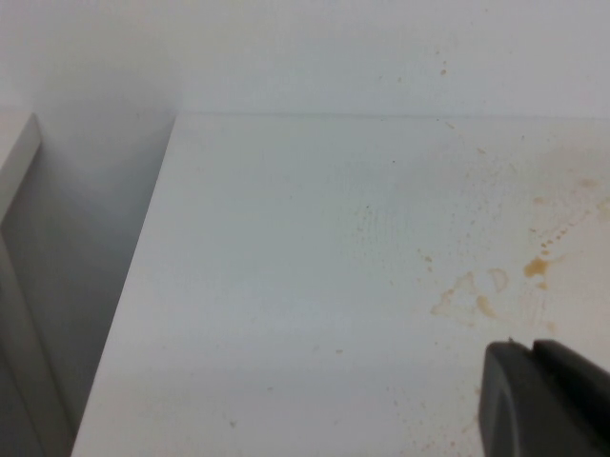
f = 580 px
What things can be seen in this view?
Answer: A stained pale surface, a grey area and a pale ledge on the left, a pale strip along the top, and a dark gripper-like shape at the bottom right.
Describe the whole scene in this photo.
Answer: A pale, flat surface fills most of the view, with orange-brown stains and small dark specks mainly on its right side. A grey area runs down the left side and a pale strip crosses the top. A dark, blurry shape, probably part of the gripper, pokes in at the bottom right.
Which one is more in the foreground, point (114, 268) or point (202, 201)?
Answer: point (202, 201)
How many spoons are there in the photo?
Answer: None.
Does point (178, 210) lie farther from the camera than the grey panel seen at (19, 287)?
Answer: no
